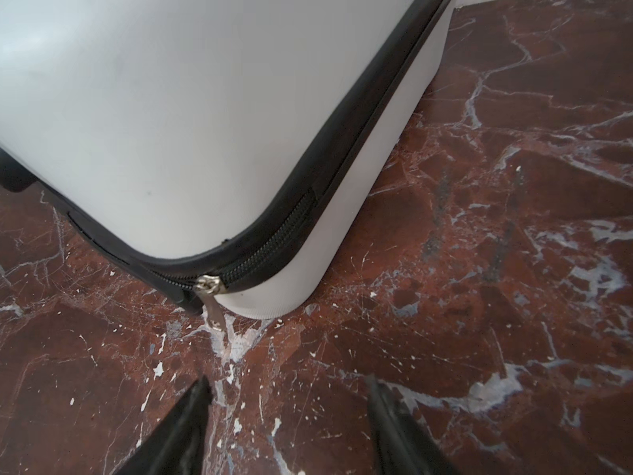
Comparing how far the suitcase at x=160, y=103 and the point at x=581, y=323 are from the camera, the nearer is the suitcase at x=160, y=103.
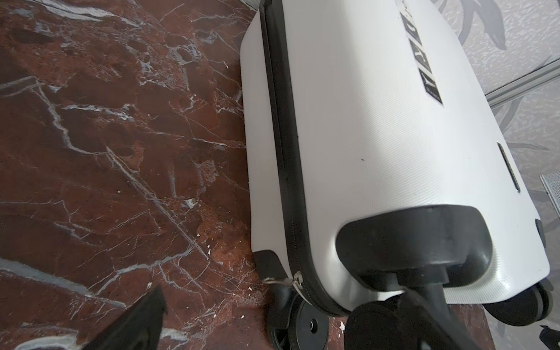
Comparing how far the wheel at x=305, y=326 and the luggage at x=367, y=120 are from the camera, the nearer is the luggage.
